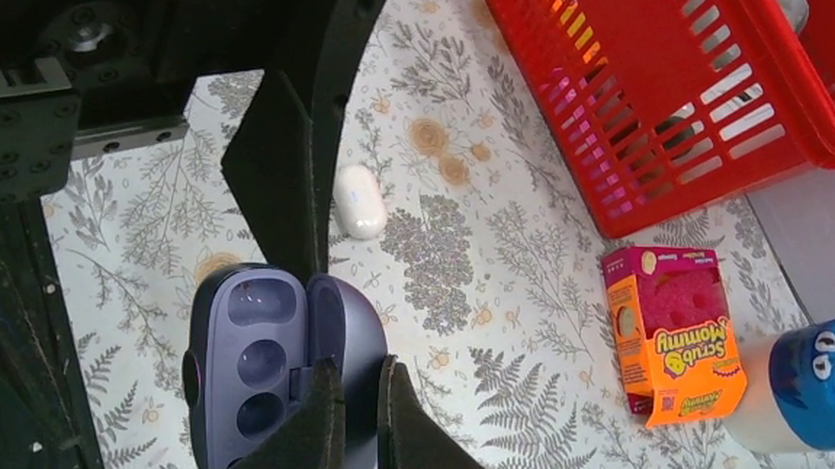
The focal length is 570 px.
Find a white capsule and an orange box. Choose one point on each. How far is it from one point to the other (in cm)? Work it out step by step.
White capsule: pixel (359, 199), depth: about 47.6 cm
Orange box: pixel (675, 336), depth: about 50.9 cm
Difference in the image plane: about 30.6 cm
Depth difference = 50.9 - 47.6 = 3.3 cm
Distance = sqrt(difference in the image plane^2 + depth difference^2) = sqrt(30.6^2 + 3.3^2) = 30.8 cm
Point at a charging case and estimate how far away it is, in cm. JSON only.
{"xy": [262, 328], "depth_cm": 14.5}
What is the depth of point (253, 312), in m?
0.146
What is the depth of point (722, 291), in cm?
54.2
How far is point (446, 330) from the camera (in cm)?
49.2
